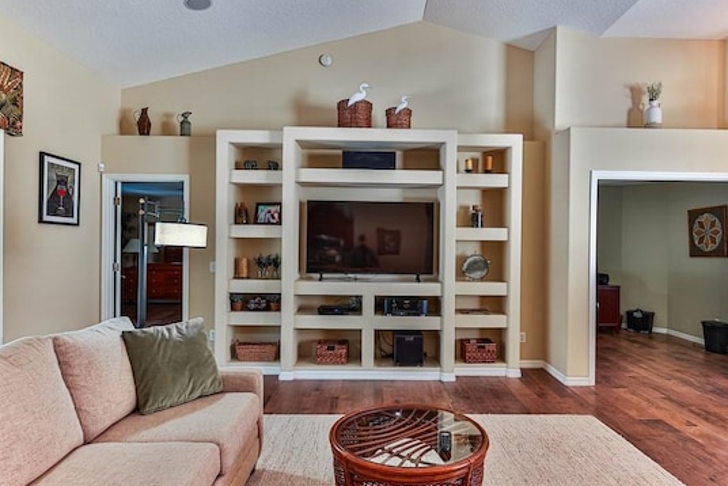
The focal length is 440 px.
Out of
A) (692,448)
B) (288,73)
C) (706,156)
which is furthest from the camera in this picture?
(288,73)

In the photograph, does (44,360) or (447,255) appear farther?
(447,255)

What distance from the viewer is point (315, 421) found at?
3.30 m

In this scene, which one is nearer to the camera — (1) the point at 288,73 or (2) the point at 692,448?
(2) the point at 692,448

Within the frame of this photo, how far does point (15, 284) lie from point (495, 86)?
194 inches

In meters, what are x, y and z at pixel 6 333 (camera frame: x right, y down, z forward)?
(-2.76, 0.70, 3.53)

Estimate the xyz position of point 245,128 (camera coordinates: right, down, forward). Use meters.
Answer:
(-1.32, -1.28, 5.04)

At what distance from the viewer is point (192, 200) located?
489 centimetres

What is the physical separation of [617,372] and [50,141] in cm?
587

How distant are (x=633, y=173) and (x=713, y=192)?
8.43ft

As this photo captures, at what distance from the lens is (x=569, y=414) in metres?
3.39

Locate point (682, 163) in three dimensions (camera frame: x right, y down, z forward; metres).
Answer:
(3.03, -0.76, 4.11)

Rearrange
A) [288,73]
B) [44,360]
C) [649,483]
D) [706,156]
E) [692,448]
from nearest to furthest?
1. [44,360]
2. [649,483]
3. [692,448]
4. [706,156]
5. [288,73]

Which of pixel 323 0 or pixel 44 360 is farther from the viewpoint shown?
pixel 323 0

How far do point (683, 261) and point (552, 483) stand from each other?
5299 mm

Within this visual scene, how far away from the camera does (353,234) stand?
4.63m

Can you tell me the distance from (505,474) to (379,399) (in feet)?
4.93

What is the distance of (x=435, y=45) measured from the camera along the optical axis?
4986 millimetres

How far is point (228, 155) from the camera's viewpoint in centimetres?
459

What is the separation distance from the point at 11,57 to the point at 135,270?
5848 mm

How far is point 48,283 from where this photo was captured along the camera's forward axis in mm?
3975

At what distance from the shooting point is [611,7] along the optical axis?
13.3ft

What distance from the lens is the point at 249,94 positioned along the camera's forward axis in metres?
5.04
